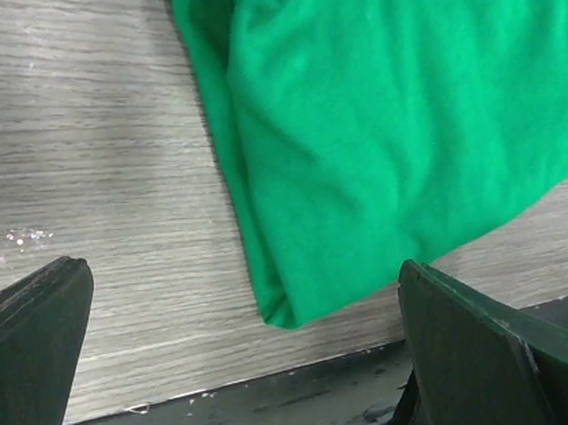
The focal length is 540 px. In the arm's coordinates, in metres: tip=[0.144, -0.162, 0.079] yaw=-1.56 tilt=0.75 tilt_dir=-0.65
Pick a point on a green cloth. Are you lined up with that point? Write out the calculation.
Green cloth: at (413, 44)
Going straight down, the gripper lands at: (155, 204)
Error right in the picture ≈ 0.098 m
Error up in the picture ≈ 0.059 m
Picture right, in the arm's axes = (cos(yaw), sin(yaw)) = (cos(-1.56), sin(-1.56)) = (0.011, -1.000)
Picture up, in the arm's axes = (-sin(yaw), cos(yaw)) = (1.000, 0.011)
Move = error right × picture right + error up × picture up = 0.098 × (0.011, -1.000) + 0.059 × (1.000, 0.011) = (0.060, -0.097) m
Target = tip + move = (0.144, -0.162) + (0.060, -0.097) = (0.204, -0.259) m
Length of the move = √(0.060² + (-0.097)²) = 0.114 m
Lined up (within 0.02 m)? 0.114 ≥ 0.02, so no
